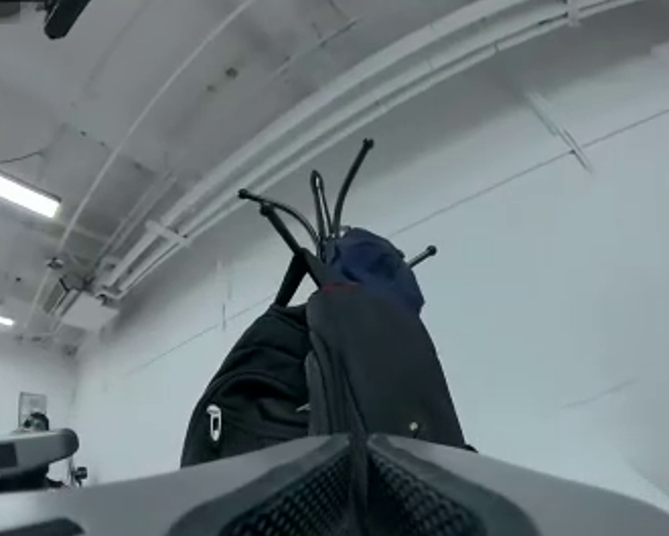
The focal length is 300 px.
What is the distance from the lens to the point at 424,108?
6.211 feet

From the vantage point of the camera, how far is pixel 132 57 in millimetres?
1885

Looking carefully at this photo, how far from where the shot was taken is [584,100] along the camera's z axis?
4.161ft

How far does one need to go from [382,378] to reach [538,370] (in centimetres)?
116.3

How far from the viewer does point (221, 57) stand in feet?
6.883

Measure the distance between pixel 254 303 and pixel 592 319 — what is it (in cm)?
195.8

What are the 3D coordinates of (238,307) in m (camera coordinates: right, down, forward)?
(-0.705, 0.282, 2.191)

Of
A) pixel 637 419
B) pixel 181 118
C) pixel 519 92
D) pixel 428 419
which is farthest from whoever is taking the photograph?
pixel 181 118

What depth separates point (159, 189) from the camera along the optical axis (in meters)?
2.336

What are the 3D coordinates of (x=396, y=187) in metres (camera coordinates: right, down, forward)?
(0.366, -0.487, 1.799)

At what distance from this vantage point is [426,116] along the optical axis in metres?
1.857

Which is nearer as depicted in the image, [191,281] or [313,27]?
[313,27]

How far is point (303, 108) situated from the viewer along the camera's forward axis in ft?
5.101

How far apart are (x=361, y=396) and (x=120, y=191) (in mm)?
3479

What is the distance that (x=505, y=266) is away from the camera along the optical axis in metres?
1.271

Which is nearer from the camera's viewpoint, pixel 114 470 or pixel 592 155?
pixel 592 155

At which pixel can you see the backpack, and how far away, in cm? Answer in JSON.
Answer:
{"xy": [367, 358], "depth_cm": 25.1}

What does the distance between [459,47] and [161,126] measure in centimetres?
239.2
